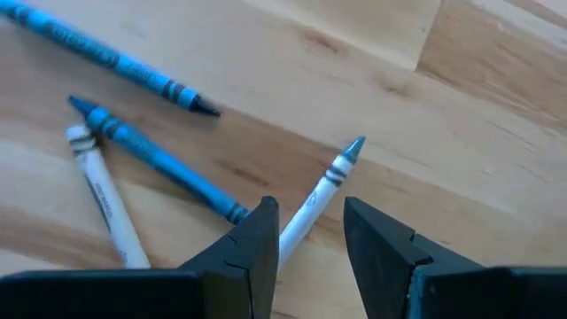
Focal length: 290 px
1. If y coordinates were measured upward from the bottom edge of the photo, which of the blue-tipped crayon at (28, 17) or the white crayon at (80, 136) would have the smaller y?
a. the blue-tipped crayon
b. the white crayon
b
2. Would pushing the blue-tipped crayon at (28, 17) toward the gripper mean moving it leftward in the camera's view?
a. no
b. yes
a
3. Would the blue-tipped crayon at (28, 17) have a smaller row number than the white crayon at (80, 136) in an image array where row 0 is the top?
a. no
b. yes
b
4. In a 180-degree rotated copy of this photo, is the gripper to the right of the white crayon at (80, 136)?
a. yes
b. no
b
